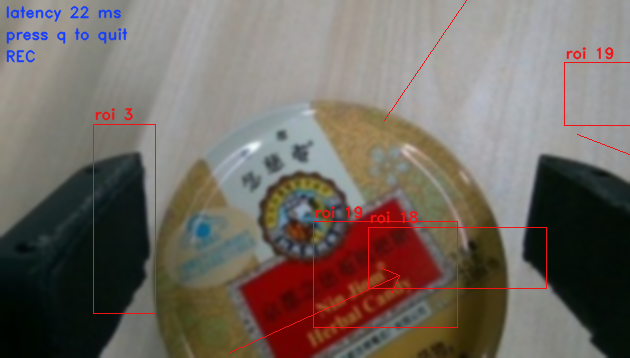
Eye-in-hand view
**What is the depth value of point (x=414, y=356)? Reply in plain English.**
I'd estimate 95 mm.

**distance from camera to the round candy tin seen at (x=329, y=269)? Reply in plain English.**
Roughly 97 mm from the viewpoint.

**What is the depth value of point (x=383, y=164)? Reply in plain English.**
Looks like 103 mm.

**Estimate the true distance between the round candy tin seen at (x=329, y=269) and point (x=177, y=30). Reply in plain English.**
It's about 80 mm.

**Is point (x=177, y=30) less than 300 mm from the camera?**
Yes.

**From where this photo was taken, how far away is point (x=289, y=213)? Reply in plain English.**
99 mm.

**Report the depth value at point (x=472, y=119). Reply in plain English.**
That's 133 mm.

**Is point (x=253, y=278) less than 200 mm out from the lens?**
Yes.

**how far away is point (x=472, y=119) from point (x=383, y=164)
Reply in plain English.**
The distance is about 44 mm.

